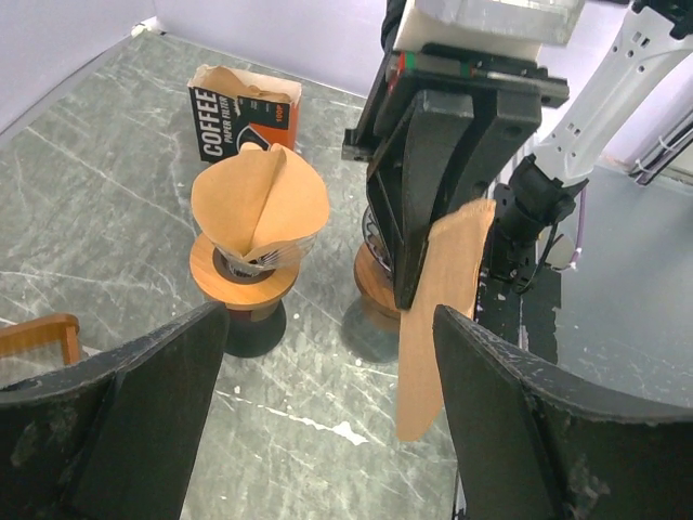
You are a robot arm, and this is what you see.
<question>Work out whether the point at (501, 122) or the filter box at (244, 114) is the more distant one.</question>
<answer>That's the filter box at (244, 114).</answer>
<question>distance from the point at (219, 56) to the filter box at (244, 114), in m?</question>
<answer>About 0.33 m apart.</answer>
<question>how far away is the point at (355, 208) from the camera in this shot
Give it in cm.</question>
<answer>About 65 cm.</answer>
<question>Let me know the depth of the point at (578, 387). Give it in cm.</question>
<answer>Maybe 8 cm.</answer>
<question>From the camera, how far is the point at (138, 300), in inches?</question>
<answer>Roughly 20 in from the viewpoint.</answer>
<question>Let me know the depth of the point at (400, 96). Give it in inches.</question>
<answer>That's 7 in.</answer>
